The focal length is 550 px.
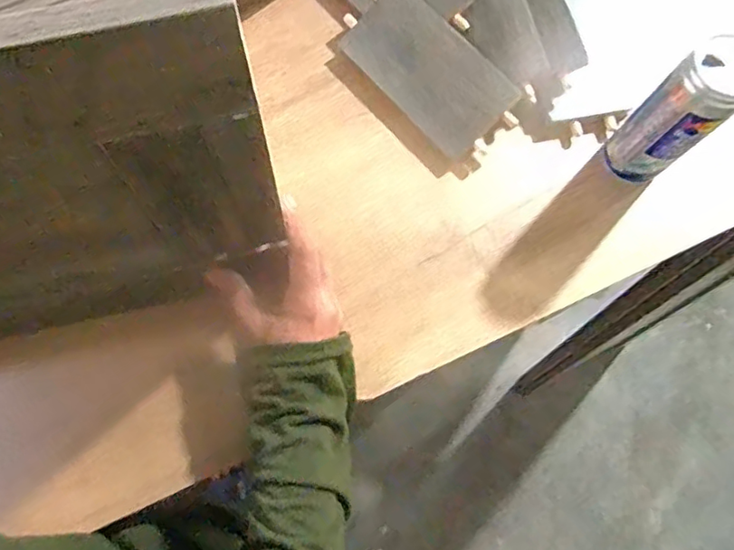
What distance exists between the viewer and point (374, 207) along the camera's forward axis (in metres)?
0.485

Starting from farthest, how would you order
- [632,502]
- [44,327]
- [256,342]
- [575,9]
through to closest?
[632,502] → [575,9] → [44,327] → [256,342]

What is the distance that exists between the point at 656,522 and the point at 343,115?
47.44 inches

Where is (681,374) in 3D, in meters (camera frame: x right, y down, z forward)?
(0.777, 0.248, 1.440)

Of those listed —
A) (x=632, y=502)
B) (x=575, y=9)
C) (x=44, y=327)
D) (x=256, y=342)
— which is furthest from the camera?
(x=632, y=502)

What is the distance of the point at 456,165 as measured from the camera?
497 mm

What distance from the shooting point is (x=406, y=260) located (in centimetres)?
47.8

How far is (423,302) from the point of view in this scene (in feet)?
1.537

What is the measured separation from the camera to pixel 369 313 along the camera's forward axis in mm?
465

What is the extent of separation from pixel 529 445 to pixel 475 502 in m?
0.188

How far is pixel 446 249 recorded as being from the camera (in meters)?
0.481

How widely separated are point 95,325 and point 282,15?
33.7 centimetres

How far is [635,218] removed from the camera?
0.495 metres

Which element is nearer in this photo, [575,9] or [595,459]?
[575,9]

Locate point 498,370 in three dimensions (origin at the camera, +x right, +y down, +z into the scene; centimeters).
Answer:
(30.6, 22.5, 133.1)

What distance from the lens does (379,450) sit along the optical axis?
1.332 meters

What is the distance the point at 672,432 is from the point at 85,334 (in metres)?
1.395

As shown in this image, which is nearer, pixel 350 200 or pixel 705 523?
pixel 350 200

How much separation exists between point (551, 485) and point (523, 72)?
3.646ft

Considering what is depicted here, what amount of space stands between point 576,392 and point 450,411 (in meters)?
0.313

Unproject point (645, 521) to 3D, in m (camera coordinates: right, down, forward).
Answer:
(0.607, 0.540, 1.264)

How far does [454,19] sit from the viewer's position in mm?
498

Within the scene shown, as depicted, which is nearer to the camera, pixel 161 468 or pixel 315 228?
pixel 161 468
